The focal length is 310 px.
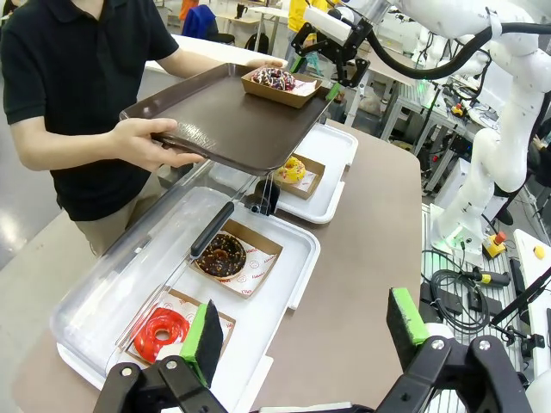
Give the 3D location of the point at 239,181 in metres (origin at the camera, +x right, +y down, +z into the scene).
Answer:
(-0.081, -0.069, 0.711)

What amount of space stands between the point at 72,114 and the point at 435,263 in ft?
3.43

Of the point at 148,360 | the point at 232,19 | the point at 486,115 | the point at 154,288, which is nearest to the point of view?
the point at 148,360

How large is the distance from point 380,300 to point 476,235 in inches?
23.25

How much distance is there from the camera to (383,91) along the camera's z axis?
3142 millimetres

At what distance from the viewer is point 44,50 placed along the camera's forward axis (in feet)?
1.21

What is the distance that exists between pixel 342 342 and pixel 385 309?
0.13 m

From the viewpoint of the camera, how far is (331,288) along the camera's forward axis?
581mm

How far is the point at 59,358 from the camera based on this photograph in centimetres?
36.7

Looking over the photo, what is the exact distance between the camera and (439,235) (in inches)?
38.30

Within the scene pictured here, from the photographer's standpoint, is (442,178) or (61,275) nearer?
(61,275)

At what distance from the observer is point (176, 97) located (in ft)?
1.85

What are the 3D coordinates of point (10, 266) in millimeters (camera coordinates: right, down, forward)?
(-1426, 298, 1229)

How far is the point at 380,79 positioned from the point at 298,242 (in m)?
3.23

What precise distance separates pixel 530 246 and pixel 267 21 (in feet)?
12.75

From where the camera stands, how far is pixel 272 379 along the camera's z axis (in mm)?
436

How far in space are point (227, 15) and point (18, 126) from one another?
13.606 feet

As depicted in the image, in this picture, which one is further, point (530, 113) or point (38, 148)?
point (530, 113)

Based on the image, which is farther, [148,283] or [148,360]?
[148,283]

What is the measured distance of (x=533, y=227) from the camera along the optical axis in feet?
9.47

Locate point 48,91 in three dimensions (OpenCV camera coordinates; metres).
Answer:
(-0.398, -0.210, 0.417)

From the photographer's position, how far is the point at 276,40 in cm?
361.4

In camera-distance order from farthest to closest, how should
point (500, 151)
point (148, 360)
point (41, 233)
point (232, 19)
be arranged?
point (232, 19)
point (41, 233)
point (500, 151)
point (148, 360)
